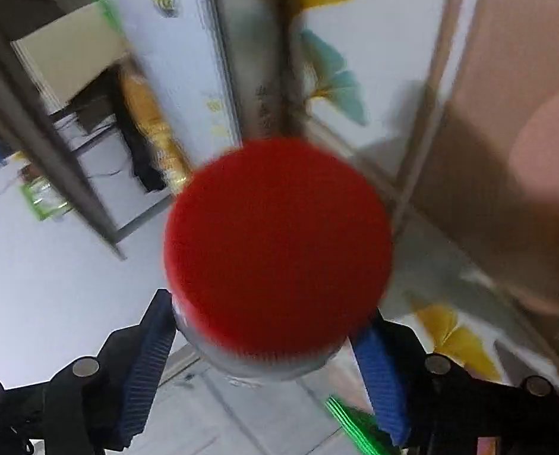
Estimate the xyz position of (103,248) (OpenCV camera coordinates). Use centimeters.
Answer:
(-98.7, 12.7, 188.5)

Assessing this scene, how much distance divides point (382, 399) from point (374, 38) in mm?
83

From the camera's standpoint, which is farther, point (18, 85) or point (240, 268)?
point (18, 85)

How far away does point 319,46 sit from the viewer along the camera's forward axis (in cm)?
8.4

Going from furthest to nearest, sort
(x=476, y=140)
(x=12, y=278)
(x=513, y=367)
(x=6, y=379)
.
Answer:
(x=12, y=278) > (x=6, y=379) > (x=513, y=367) > (x=476, y=140)

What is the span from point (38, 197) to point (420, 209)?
1.332 m

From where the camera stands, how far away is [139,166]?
132.1 cm

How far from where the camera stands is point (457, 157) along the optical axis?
0.070m

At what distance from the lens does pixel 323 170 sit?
0.081 metres

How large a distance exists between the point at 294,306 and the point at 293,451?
78.79 inches

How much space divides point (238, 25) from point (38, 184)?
1284 mm

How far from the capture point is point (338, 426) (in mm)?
1735

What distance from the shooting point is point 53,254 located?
188.4cm

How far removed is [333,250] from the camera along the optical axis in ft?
0.250

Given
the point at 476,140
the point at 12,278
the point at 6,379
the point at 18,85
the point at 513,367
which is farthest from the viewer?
the point at 12,278

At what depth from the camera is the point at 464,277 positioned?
0.091m

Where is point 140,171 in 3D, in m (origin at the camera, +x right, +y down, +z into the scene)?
(-0.538, -0.213, 1.333)

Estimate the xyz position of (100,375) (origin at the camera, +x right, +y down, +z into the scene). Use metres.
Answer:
(-0.040, 0.034, 0.071)

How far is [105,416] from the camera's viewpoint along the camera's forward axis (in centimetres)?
6.2

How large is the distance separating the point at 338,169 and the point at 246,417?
6.533 ft

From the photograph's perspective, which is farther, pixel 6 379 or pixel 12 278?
pixel 12 278

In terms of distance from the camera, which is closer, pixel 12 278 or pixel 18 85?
pixel 18 85

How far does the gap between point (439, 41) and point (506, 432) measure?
0.082 m
